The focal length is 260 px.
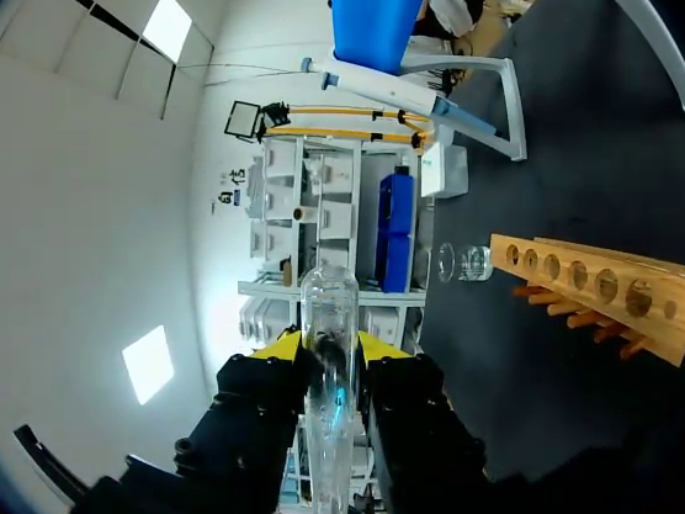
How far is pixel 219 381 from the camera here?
0.09 metres

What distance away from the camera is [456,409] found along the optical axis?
430mm

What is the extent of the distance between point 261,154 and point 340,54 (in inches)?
90.81

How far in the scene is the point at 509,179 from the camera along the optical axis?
32.5 centimetres

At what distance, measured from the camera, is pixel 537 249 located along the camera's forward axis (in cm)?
17.5

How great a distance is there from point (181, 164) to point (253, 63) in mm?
1319

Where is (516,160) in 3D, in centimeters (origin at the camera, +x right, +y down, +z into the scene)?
(25.0, -13.1, 29.0)

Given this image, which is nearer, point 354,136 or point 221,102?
point 354,136

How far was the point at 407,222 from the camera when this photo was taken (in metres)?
1.75

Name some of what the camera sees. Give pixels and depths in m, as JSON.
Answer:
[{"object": "tube", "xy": [330, 321], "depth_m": 0.108}]

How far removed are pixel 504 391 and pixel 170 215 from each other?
8.608ft

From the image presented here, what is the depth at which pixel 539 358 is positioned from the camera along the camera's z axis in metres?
0.24

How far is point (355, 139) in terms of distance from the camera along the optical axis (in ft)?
5.54

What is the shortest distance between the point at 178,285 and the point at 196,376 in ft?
3.93

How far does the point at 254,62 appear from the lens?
81.44 inches

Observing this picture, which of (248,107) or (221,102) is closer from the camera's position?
(248,107)

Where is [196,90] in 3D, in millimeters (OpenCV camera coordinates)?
(-1531, -1734, 1999)
